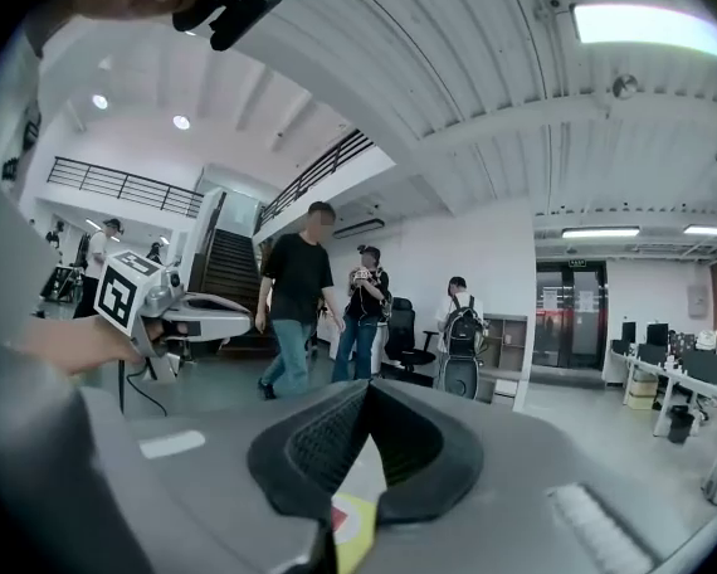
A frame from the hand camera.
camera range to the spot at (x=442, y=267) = 8 ft.
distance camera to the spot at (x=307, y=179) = 12 ft.
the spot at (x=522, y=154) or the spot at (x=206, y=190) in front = The spot at (x=522, y=154).
